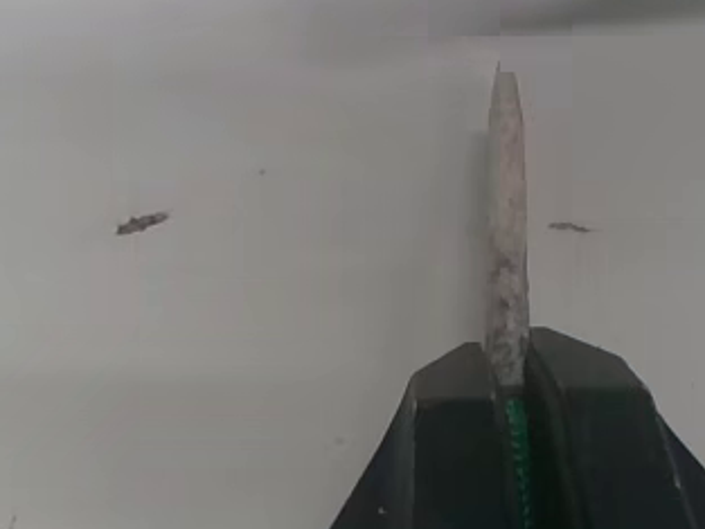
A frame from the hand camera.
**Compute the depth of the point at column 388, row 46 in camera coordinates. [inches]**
6.1 inches from the camera.

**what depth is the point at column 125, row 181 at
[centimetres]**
The camera is 14.0 centimetres from the point at column 125, row 181.

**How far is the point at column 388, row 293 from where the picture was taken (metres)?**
Maybe 0.122 metres.

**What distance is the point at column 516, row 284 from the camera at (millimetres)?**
That's 97 millimetres.

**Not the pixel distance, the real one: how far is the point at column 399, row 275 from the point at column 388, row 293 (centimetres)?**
approx 0.3 centimetres

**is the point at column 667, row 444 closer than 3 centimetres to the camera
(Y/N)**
N.

